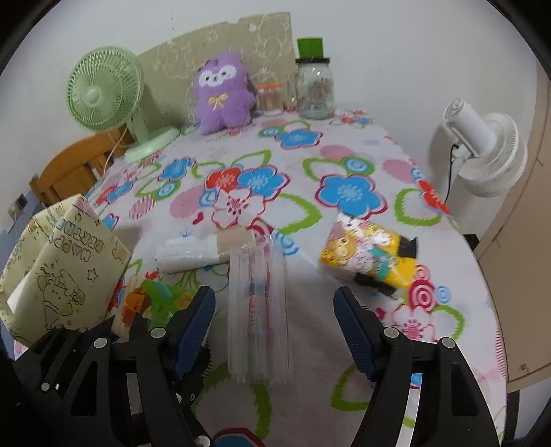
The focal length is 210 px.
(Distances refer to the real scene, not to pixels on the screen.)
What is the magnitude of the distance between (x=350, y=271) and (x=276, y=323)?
0.064 meters

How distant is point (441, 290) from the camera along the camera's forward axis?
0.432 ft

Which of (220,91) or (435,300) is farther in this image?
(220,91)

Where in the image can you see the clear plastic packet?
(260, 309)

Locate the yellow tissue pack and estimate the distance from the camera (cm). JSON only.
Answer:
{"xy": [370, 256], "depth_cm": 13.8}

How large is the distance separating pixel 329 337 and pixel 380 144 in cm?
31.1

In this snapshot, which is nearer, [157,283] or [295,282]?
[157,283]

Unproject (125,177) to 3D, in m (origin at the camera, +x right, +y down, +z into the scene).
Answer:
(-0.324, -0.127, 0.370)

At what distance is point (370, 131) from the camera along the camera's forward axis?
1.104ft

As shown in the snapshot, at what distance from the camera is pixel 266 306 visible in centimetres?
15.0

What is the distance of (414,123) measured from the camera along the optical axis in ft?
1.560

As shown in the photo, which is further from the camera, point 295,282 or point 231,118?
point 231,118

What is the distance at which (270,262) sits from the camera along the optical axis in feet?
0.573

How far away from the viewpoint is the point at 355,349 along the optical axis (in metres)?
0.077

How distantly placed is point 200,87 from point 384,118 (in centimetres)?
50.2

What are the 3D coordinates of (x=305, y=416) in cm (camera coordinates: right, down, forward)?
(2.0, 11.3, 9.5)

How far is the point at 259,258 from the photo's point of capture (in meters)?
0.177

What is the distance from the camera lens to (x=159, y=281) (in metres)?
0.180

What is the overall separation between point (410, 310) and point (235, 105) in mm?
461
